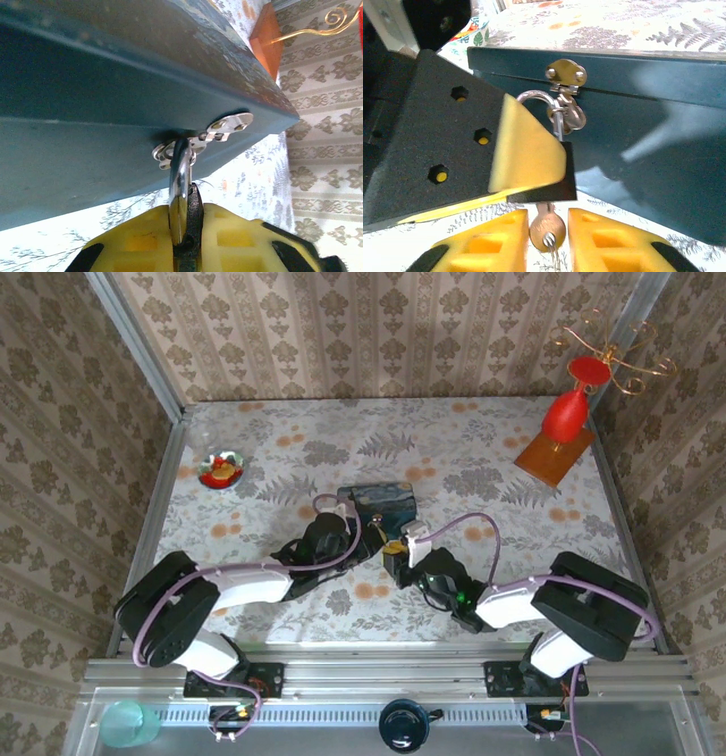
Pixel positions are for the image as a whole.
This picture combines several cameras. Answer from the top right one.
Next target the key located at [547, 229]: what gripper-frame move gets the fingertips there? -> 0.001 meters left, 0.005 meters down, 0.001 meters back
